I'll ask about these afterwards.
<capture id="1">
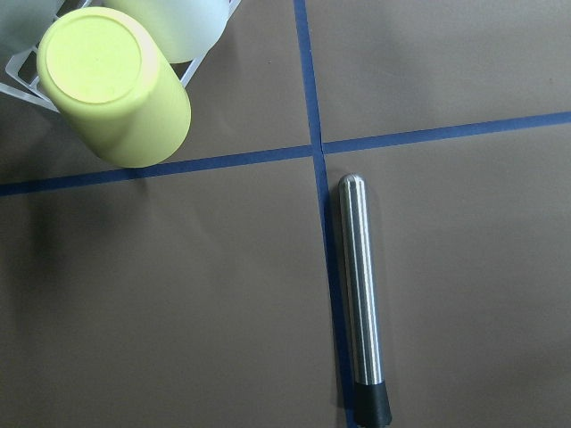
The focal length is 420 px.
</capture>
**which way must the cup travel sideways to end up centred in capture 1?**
right

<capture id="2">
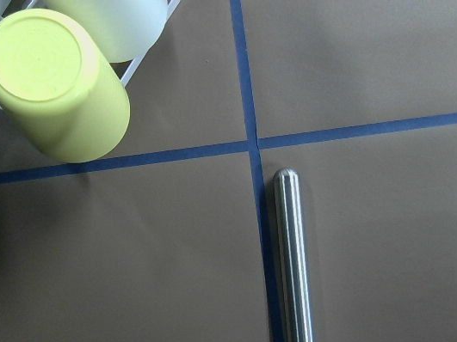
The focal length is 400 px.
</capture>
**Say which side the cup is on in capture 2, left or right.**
left

